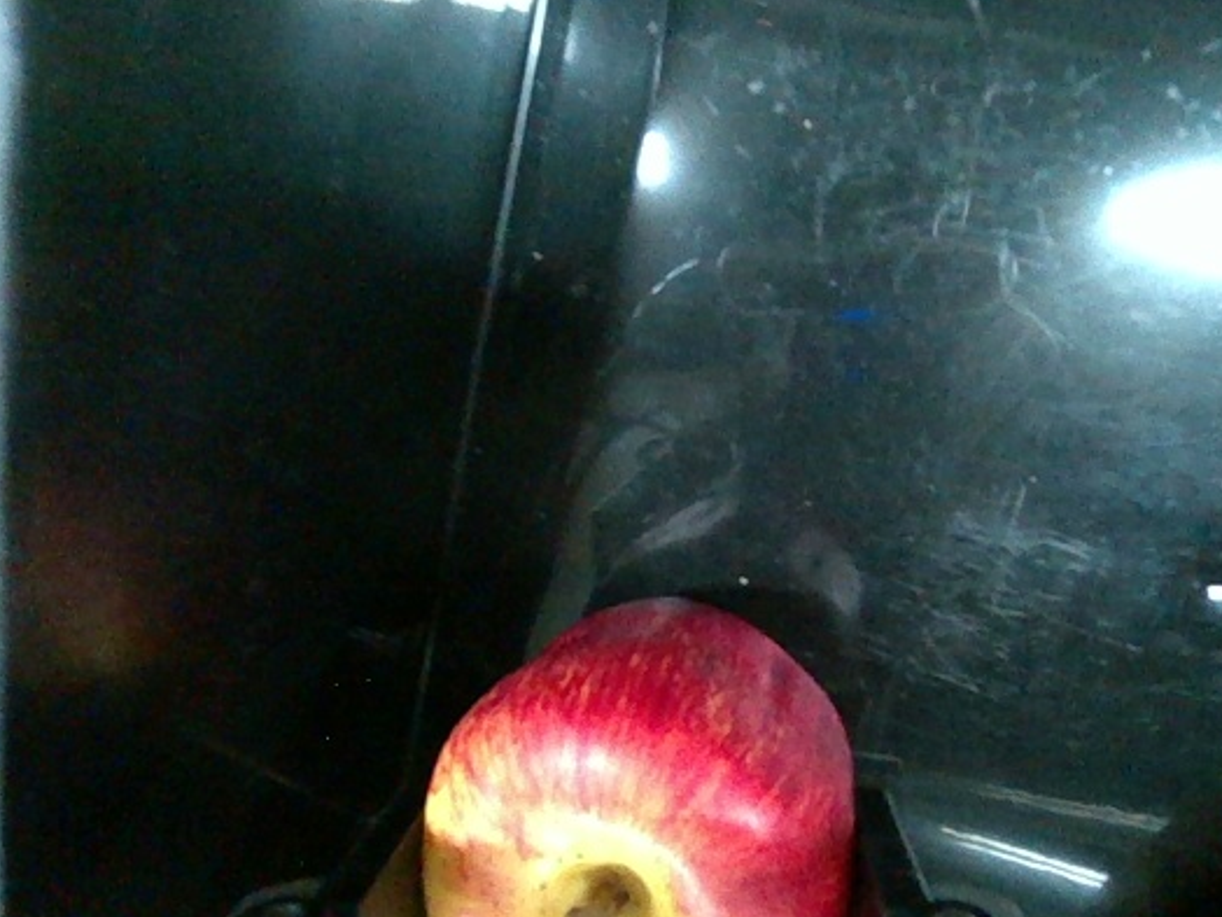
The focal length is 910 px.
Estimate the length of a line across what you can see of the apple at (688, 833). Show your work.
Physical size ≈ 6.3 cm
Edge pixels: (425, 833), (852, 833)
Apparent size = 852 − 425 = 427 px
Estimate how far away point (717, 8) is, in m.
0.158
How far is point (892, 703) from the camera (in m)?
0.184
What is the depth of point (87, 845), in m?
0.117
